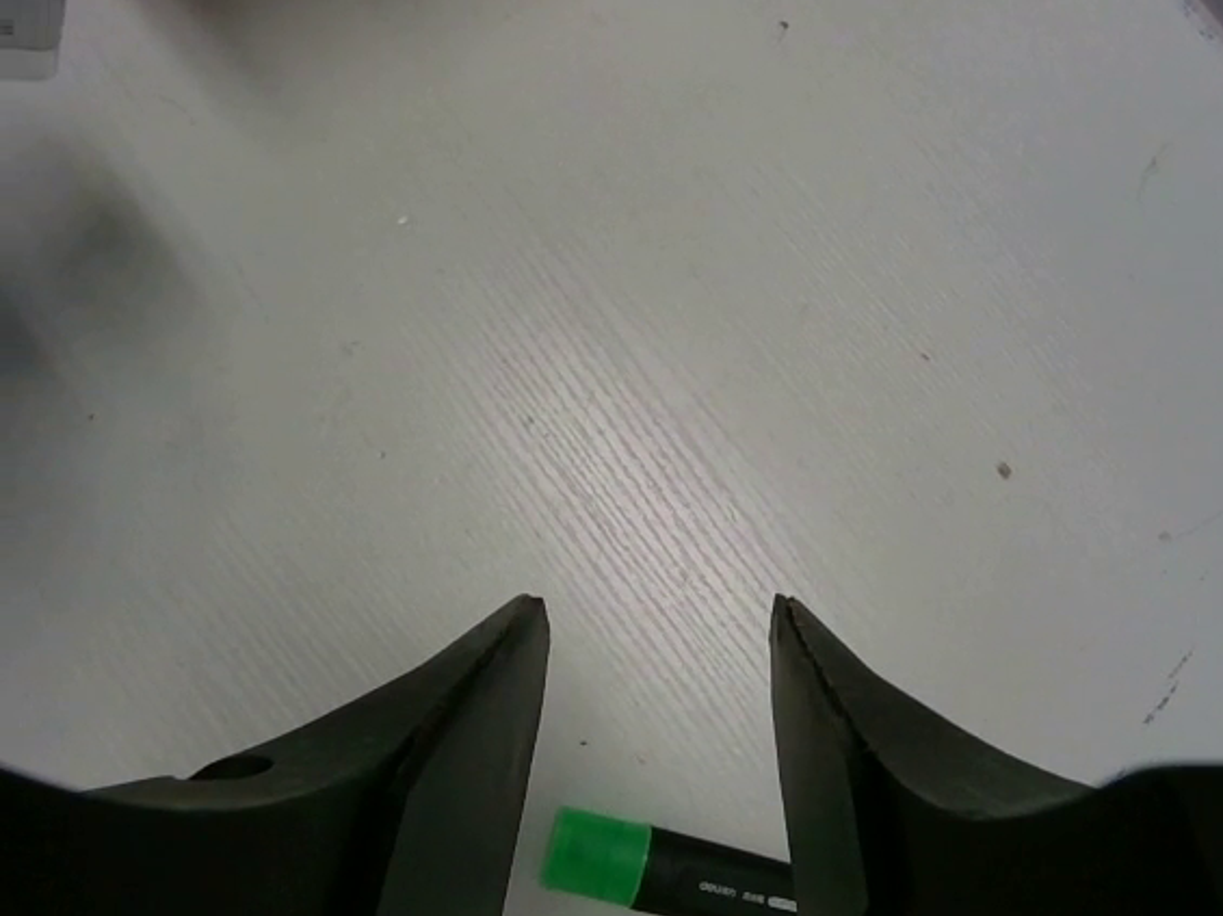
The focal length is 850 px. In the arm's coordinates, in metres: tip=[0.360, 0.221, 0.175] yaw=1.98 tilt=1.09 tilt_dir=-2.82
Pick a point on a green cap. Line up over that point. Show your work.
Green cap: at (598, 856)
Spot straight below the gripper: (606, 654)
Gap right in the image ~ -0.002 m
Gap up in the image ~ -0.067 m
Image right, in the arm's axes = (cos(yaw), sin(yaw)) = (cos(1.98), sin(1.98)) = (-0.398, 0.917)
Image up, in the arm's axes = (-sin(yaw), cos(yaw)) = (-0.917, -0.398)
Move = gap right * image right + gap up * image up = -0.002 * (-0.398, 0.917) + (-0.067) * (-0.917, -0.398) = (0.062, 0.025) m
Goal = tip + move = (0.360, 0.221) + (0.062, 0.025) = (0.422, 0.246) m
Distance to move = sqrt(0.062**2 + 0.025**2) = 0.067 m
Already lined up (within 0.02 m)? 0.067 >= 0.02, so no
